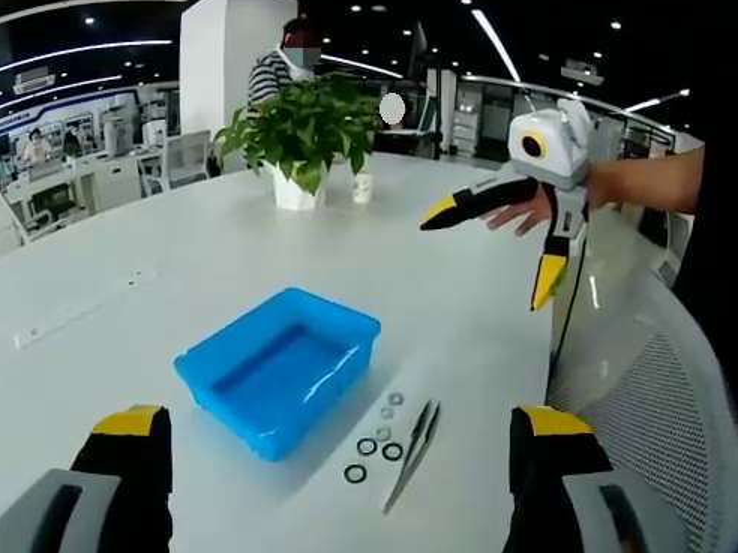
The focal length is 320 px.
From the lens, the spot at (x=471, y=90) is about 5131 millimeters away.
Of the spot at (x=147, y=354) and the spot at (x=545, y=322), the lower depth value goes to the spot at (x=147, y=354).
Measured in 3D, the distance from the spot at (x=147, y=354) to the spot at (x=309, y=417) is 216 millimeters.
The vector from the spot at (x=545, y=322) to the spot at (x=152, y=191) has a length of 2819 millimeters.
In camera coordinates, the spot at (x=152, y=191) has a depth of 2144 millimeters.
